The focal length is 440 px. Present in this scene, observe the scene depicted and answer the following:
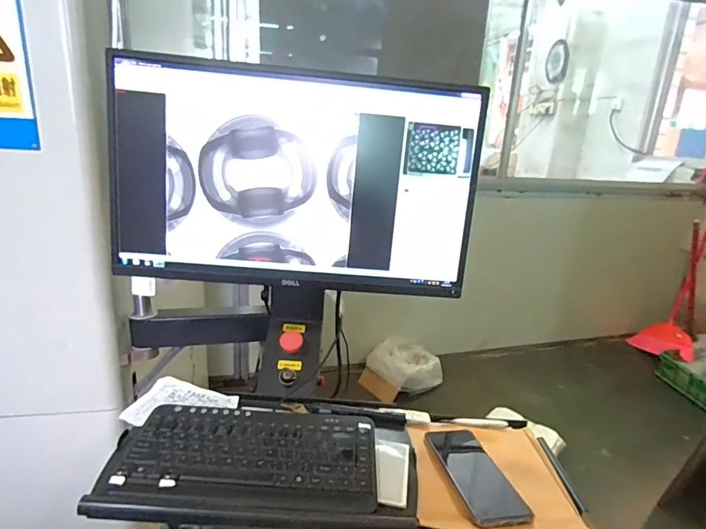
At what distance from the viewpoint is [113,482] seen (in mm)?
508

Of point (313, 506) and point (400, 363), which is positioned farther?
point (400, 363)

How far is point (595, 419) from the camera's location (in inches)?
84.24

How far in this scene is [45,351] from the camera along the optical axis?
0.948m

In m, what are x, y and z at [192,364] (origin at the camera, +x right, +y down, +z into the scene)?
(-0.552, 0.344, 1.503)

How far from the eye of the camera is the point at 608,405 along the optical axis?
7.229ft

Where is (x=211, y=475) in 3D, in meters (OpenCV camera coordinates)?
(-0.171, 0.254, 0.527)

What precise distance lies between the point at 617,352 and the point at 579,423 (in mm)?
638

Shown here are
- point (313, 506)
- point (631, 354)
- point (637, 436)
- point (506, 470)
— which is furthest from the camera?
point (631, 354)

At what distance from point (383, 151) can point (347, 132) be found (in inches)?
2.42

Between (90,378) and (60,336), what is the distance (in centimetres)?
11.7

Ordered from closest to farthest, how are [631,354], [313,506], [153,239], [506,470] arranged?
1. [313,506]
2. [506,470]
3. [153,239]
4. [631,354]

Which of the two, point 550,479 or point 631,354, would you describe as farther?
point 631,354

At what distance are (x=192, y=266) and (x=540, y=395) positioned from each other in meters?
2.122

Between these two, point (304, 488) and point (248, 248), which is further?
point (248, 248)

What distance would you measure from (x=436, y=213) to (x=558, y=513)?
1.582 m

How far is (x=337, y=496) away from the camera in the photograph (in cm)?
51.2

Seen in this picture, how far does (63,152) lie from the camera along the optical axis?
67.7cm

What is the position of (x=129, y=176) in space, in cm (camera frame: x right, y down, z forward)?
(-33.3, -13.0, 65.0)

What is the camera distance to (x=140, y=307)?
2.686 ft

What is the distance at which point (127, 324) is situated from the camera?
2.667 feet

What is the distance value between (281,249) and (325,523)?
14.84 inches

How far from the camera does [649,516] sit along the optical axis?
1.482 meters
